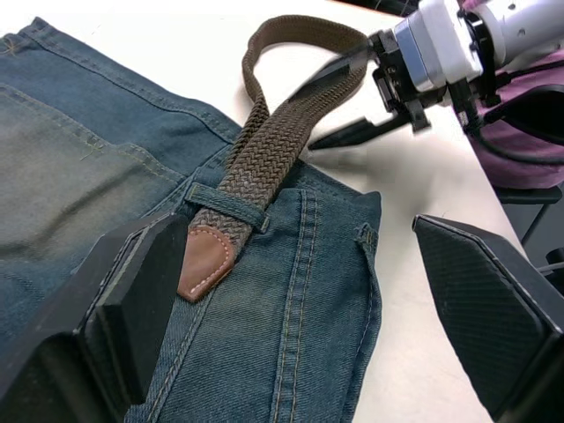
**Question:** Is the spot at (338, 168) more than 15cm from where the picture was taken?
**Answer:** yes

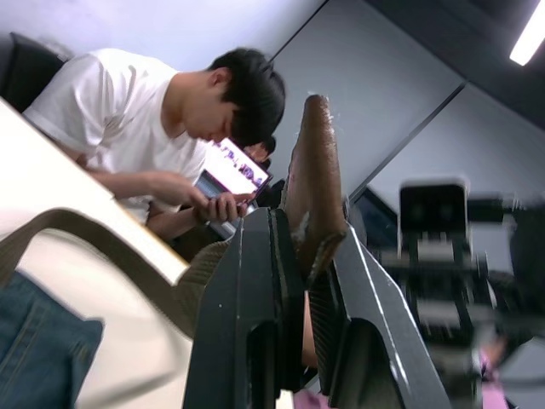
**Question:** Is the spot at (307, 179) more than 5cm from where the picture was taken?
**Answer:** yes

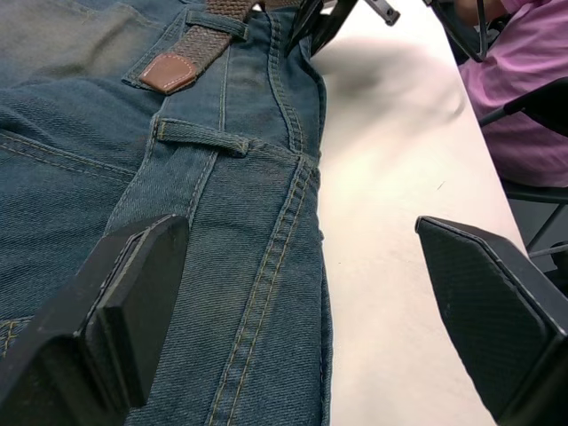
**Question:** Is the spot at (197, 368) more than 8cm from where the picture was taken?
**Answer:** yes

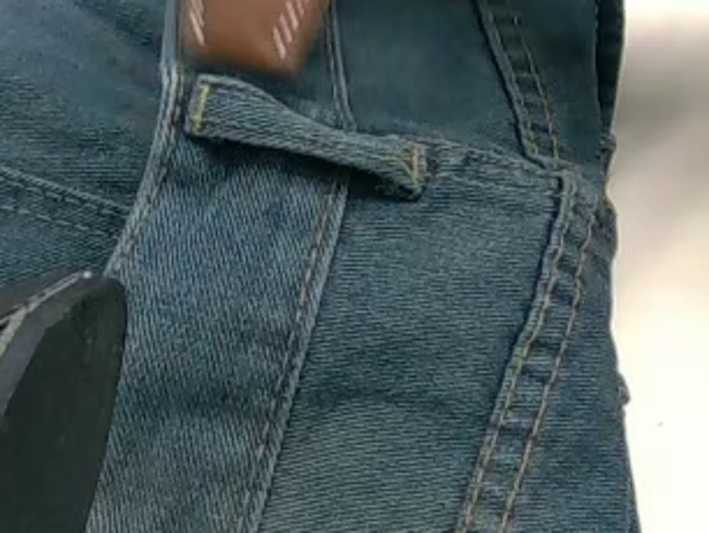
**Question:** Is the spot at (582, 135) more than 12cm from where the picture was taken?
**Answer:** yes

